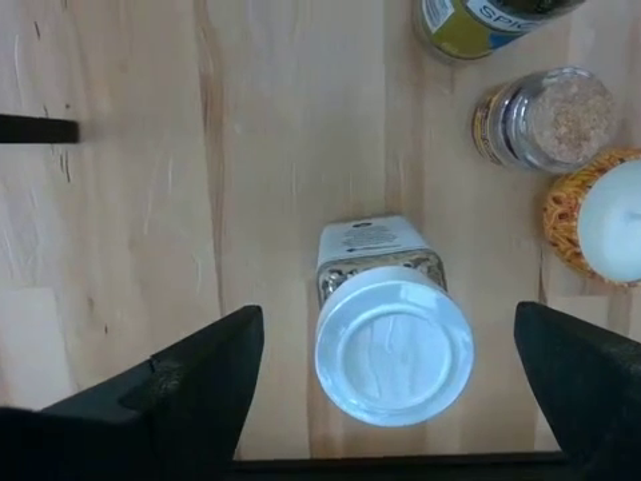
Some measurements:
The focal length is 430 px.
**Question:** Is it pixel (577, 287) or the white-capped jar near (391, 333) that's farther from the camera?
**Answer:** pixel (577, 287)

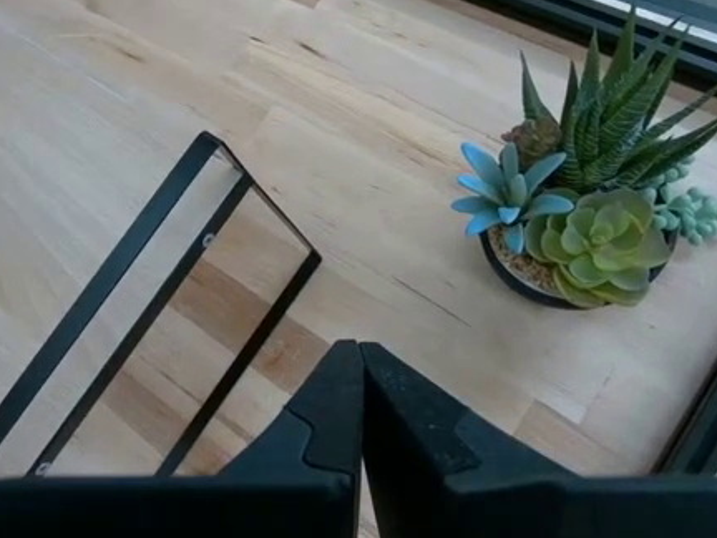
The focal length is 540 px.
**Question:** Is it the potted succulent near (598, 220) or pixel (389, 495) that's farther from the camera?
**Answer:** potted succulent near (598, 220)

